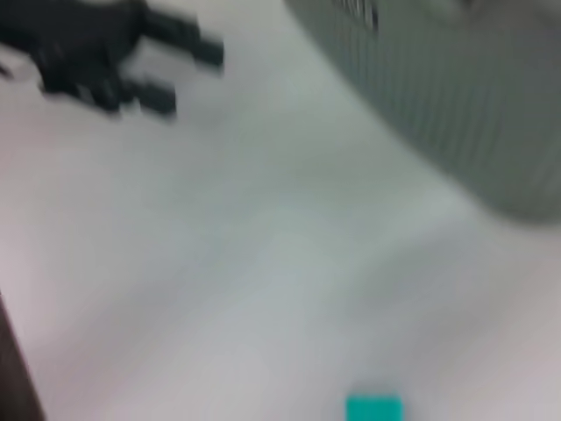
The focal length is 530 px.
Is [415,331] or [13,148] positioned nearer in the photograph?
[415,331]

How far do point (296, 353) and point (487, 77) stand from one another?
20.4 cm

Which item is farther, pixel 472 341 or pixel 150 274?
pixel 150 274

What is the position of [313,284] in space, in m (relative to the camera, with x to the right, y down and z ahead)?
(0.019, 0.051, 0.373)

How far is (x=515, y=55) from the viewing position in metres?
0.238

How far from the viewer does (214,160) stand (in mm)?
444

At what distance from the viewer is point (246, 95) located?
476mm

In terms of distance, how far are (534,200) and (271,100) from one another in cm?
23.9

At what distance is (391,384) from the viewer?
331 mm

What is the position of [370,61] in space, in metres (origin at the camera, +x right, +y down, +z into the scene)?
(0.057, -0.101, 0.359)

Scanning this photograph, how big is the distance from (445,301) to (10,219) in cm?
35.3

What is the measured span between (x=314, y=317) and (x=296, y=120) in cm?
17.5

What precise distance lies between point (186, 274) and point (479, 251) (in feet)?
0.688

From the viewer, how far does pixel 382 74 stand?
354 millimetres

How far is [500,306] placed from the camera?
346 mm

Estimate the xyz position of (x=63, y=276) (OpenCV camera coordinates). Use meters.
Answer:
(-0.171, 0.050, 0.411)

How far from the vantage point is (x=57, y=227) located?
435 mm

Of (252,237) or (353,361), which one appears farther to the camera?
(252,237)

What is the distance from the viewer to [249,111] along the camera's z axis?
0.466 m

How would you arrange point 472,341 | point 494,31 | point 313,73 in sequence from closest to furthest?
point 494,31 < point 472,341 < point 313,73

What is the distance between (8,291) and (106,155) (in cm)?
13.6

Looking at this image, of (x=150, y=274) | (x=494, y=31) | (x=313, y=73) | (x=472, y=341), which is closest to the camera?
(x=494, y=31)

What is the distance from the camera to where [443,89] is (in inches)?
11.88
